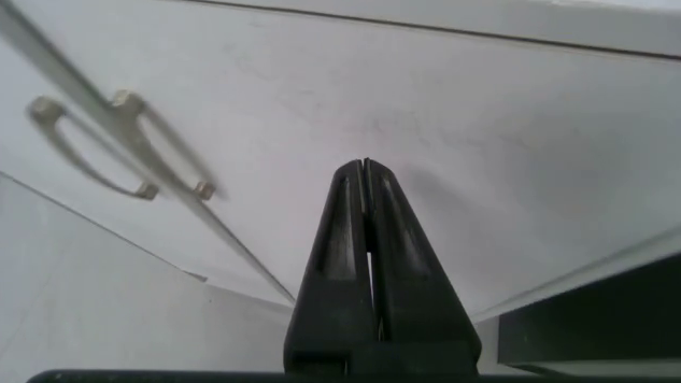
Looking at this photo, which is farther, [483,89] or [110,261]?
[110,261]

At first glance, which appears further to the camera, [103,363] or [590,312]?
[103,363]

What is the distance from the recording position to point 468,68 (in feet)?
0.374

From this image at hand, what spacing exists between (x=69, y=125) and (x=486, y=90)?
0.767ft

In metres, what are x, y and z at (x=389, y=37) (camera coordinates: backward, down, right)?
(-0.112, -0.049, 0.016)

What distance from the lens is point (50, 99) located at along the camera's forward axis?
0.601ft

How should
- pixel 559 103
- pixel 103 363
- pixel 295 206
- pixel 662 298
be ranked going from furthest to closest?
pixel 103 363
pixel 662 298
pixel 295 206
pixel 559 103

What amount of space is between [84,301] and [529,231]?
3.762 ft

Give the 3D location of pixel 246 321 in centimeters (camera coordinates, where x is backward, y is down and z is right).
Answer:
(-91.8, 33.7, -24.4)

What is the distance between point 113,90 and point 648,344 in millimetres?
553

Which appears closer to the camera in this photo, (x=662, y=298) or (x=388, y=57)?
(x=388, y=57)

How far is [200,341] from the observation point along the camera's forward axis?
904mm

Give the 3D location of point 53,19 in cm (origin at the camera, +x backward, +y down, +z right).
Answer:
(-14.5, -7.1, -11.9)

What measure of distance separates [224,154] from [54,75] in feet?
0.289

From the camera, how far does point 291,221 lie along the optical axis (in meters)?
0.284

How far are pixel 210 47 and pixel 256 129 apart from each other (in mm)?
50

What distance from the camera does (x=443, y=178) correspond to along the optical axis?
0.173 metres

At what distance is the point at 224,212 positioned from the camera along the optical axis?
1.016 feet

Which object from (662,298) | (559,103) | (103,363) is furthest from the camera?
(103,363)

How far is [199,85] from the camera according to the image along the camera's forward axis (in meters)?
0.157

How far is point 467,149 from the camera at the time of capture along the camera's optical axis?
148 millimetres

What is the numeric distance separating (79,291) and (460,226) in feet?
3.720

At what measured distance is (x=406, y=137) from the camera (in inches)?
6.01
